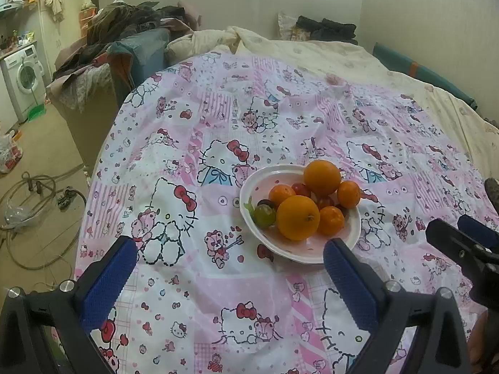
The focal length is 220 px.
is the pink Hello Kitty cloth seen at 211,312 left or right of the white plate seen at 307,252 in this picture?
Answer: left
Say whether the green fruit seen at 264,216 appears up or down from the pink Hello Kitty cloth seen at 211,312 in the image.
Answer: up
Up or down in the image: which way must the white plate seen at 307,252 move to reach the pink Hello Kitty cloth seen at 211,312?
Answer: down
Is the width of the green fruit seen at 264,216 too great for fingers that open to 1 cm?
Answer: yep
